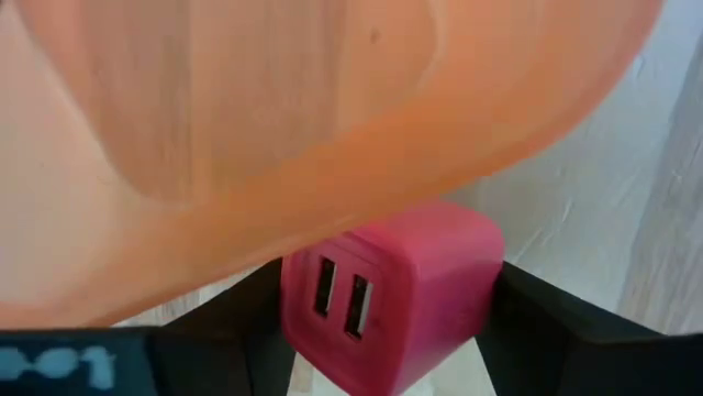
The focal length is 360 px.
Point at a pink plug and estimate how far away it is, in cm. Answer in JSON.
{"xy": [387, 287], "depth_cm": 7.0}
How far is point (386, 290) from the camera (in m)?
0.070
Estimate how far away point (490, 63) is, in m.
0.093
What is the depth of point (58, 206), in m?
0.120
